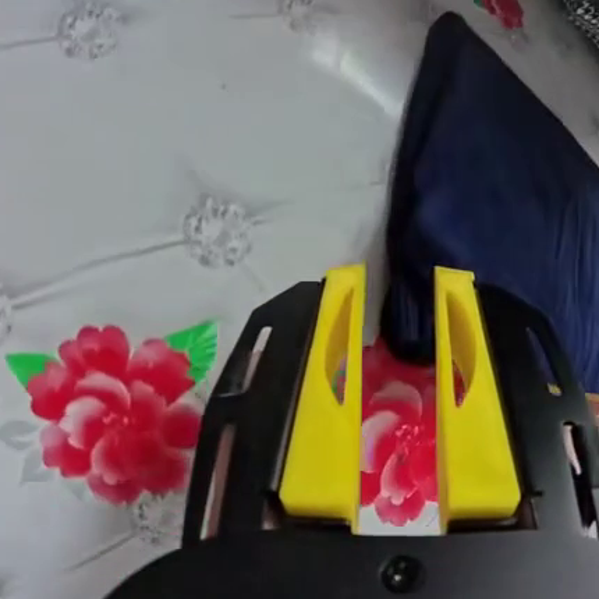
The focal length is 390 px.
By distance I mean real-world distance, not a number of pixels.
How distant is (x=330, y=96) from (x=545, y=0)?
38.7 cm

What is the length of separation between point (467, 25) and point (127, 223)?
0.974 feet

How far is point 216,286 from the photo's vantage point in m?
0.198

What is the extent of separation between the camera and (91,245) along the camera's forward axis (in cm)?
17.4

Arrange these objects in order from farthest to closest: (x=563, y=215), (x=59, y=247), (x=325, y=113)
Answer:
1. (x=563, y=215)
2. (x=325, y=113)
3. (x=59, y=247)

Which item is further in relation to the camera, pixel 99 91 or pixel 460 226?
pixel 460 226

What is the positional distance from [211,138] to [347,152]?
0.268 feet

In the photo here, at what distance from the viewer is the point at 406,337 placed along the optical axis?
0.224 metres

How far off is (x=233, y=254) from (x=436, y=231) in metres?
0.121

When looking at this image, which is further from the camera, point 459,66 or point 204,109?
point 459,66

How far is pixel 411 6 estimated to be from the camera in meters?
0.245

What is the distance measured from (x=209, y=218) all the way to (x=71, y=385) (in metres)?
0.103

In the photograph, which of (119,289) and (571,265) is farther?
(571,265)

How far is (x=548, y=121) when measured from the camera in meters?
0.293

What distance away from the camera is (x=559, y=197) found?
0.965 ft

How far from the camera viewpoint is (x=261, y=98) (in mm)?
203

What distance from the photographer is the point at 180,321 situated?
0.627 ft

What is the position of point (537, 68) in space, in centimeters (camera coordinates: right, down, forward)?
(23.9, -24.8, 31.6)

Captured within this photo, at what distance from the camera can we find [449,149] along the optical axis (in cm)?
23.6

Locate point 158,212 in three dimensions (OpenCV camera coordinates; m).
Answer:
(-0.070, -0.040, 0.186)

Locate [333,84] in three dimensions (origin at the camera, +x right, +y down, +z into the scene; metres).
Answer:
(0.015, -0.132, 0.220)

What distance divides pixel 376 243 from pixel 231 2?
0.171m

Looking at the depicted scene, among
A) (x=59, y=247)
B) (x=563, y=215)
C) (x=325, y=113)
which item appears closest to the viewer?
(x=59, y=247)
